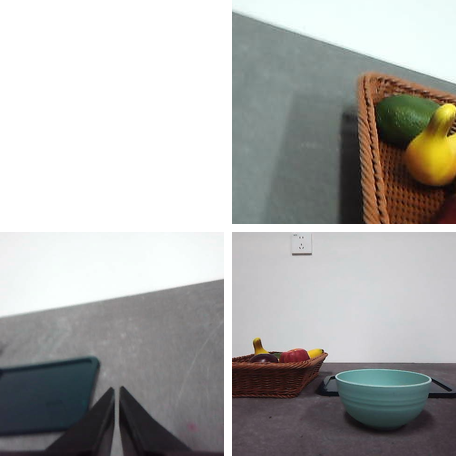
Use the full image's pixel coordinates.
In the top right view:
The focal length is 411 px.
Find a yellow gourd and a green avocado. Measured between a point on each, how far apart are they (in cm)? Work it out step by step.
Yellow gourd: pixel (433, 149), depth ≈ 33.0 cm
Green avocado: pixel (406, 118), depth ≈ 41.3 cm
Gap across the image ≈ 3.5 cm
Depth gap = 41.3 - 33.0 = 8.3 cm
Distance = √(gap across the image² + depth gap²) = √(3.5² + 8.3²) = 9.0 cm
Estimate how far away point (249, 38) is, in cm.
60.6
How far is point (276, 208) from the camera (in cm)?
31.6
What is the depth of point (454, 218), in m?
0.279
